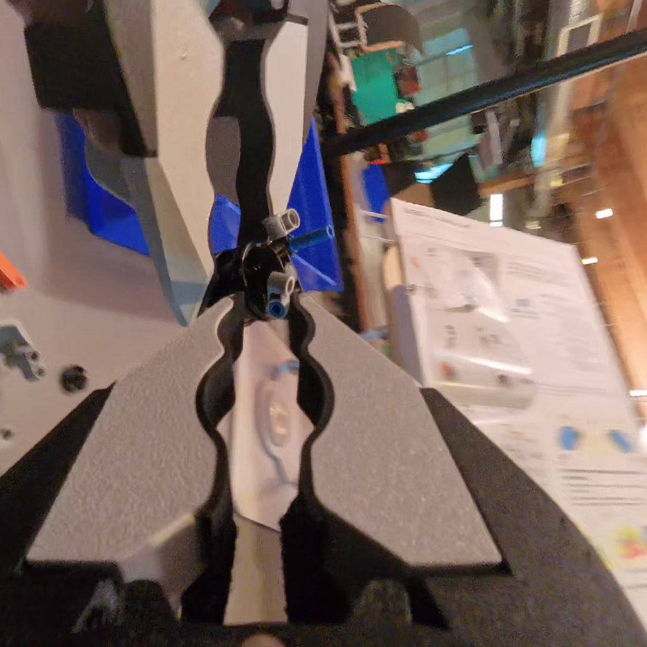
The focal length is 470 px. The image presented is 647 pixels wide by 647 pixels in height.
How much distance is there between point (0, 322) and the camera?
0.19 meters

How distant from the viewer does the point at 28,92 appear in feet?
0.87

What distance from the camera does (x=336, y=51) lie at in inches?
103.68

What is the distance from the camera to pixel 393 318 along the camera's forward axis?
0.46m

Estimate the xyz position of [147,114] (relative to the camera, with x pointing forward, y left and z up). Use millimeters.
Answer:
(121, 48, 55)

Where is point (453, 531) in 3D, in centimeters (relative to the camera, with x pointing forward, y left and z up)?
(6.9, -1.8, -3.0)

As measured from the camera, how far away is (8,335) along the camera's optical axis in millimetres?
199

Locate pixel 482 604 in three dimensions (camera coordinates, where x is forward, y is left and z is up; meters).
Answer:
(0.060, -0.020, -0.036)

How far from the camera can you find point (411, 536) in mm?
67

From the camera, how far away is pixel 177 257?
0.15 metres

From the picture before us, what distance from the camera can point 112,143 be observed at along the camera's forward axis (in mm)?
136

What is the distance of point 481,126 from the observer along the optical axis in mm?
2353
